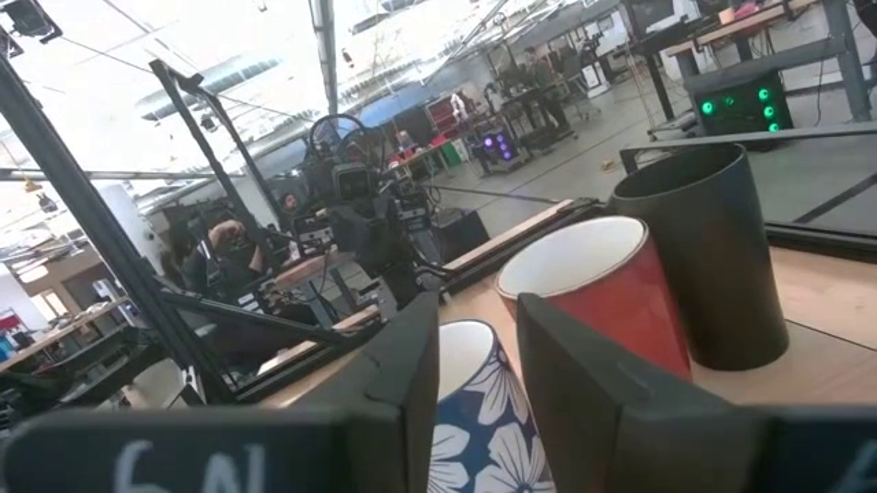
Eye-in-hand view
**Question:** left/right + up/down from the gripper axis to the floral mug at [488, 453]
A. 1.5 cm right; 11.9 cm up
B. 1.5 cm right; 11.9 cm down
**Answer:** B

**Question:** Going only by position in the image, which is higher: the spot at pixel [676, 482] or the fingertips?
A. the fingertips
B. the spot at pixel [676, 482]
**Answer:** A

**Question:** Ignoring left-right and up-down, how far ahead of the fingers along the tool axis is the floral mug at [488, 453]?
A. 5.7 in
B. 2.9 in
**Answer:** B

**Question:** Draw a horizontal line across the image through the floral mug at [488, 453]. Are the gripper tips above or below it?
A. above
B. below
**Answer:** A

